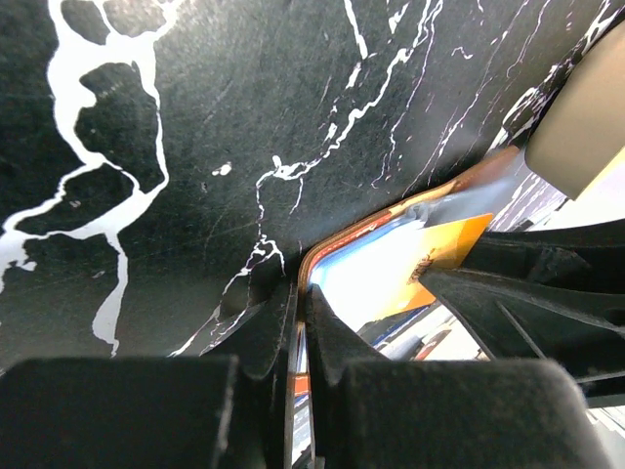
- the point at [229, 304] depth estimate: 13 cm
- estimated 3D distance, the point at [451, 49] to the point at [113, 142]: 10 cm
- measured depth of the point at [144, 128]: 7 cm
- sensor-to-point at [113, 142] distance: 6 cm
